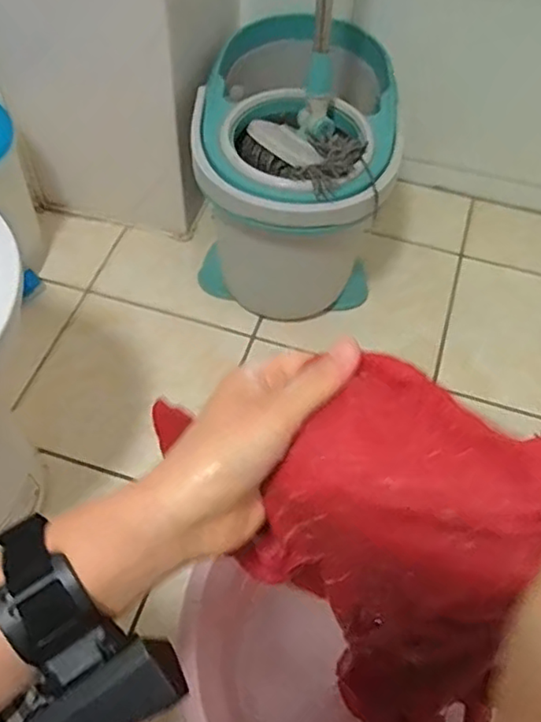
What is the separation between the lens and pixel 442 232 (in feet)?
4.123

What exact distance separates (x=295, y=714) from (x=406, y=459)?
1.982 ft

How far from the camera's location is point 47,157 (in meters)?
1.153

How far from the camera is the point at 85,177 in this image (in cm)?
116.1

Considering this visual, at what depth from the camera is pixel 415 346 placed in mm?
1070

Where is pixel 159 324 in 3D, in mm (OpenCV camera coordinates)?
(-193, -62, 1086)

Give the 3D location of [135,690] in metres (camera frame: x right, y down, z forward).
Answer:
(-0.058, 0.141, 0.258)

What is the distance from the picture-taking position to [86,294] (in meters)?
1.123

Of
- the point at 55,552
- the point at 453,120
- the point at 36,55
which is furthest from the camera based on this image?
the point at 453,120

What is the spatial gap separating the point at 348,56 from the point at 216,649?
35.90 inches

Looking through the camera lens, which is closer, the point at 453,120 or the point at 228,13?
the point at 228,13

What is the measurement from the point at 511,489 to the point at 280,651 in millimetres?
612

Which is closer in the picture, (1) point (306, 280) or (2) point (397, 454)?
(2) point (397, 454)

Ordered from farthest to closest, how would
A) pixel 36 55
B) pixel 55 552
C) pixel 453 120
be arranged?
pixel 453 120, pixel 36 55, pixel 55 552

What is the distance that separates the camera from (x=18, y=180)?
98.4cm

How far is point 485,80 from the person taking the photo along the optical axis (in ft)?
4.252

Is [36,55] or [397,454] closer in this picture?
[397,454]

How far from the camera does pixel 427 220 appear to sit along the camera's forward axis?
50.04 inches

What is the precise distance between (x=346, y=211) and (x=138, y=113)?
0.440m

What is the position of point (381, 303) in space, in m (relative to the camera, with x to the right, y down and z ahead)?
(0.191, -0.097, 1.097)

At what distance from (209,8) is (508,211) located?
70.7 centimetres

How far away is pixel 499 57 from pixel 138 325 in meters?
0.866

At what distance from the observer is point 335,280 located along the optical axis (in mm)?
1072
